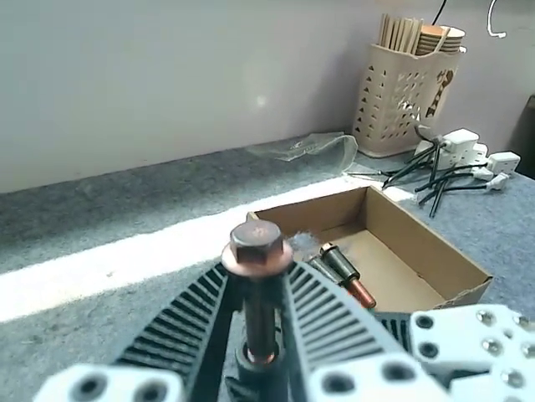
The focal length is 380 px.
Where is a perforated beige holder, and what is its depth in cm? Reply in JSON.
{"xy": [404, 85], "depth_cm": 54.5}
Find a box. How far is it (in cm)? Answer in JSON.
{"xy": [413, 271], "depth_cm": 37.2}
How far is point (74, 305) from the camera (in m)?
0.304
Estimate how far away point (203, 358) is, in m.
0.089
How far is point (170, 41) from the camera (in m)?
0.437
